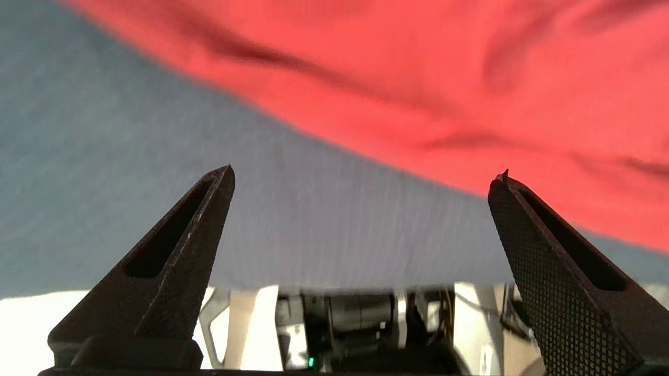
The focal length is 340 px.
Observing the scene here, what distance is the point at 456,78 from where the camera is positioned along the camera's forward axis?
17.7 centimetres

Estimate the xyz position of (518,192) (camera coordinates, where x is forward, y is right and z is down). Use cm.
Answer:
(10.6, 5.6, 0.0)

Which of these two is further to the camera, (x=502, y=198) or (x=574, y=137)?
(x=574, y=137)

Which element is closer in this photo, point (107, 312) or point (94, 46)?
point (107, 312)

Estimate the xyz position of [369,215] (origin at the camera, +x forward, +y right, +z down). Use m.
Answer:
(0.199, 0.019, 0.013)

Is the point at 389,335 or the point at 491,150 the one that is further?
the point at 389,335

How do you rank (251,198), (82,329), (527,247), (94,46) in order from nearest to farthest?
(82,329) < (527,247) < (94,46) < (251,198)

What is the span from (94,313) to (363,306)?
57.4cm

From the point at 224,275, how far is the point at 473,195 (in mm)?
157

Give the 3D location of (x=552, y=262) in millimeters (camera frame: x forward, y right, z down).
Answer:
(84, 53, 17)

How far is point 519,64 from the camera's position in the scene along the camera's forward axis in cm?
17.8

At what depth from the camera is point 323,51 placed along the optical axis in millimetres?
162

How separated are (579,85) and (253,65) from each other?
17.3cm

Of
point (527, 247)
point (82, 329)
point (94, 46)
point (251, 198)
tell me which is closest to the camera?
point (82, 329)

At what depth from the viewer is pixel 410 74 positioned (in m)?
0.173

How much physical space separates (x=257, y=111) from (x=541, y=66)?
0.491ft

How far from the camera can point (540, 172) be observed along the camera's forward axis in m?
0.207

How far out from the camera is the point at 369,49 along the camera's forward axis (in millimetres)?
166

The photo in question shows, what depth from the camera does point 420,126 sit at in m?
0.184

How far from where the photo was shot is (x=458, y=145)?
7.53 inches

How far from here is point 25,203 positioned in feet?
0.537

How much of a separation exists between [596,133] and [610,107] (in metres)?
0.016

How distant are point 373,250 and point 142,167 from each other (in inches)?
5.29
